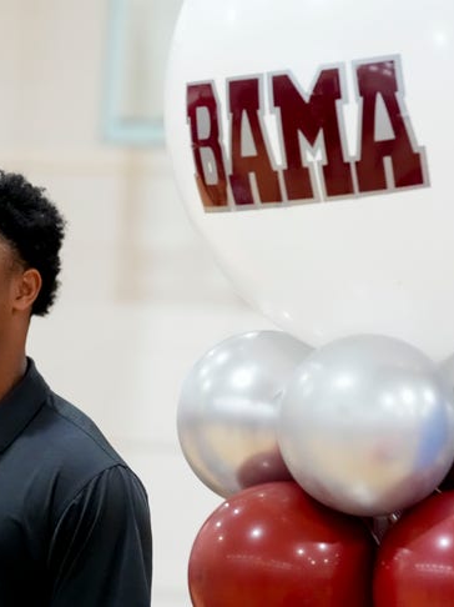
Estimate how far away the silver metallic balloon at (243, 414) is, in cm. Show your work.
Endpoints: (242, 333), (241, 490)
True size: about 17.7 cm
Size in the image = sqrt((242 - 241)^2 + (490 - 333)^2) = 157 px
Focal length: about 3560 px
Distance = focal length * true size / size in the image = 3560 * 17.7 / 157 = 401.4 cm
